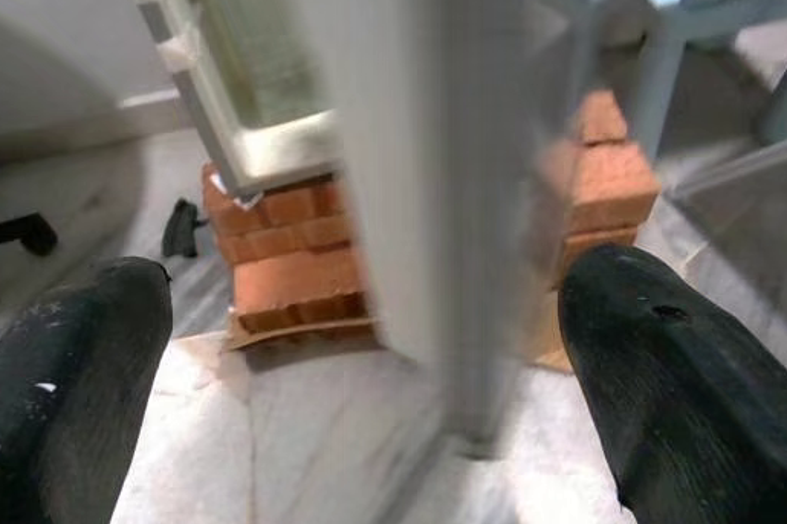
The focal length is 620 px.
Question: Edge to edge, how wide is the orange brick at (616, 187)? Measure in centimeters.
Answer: It measures about 9.6 cm.

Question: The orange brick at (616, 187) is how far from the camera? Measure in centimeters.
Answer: I'd say 75.1 cm.

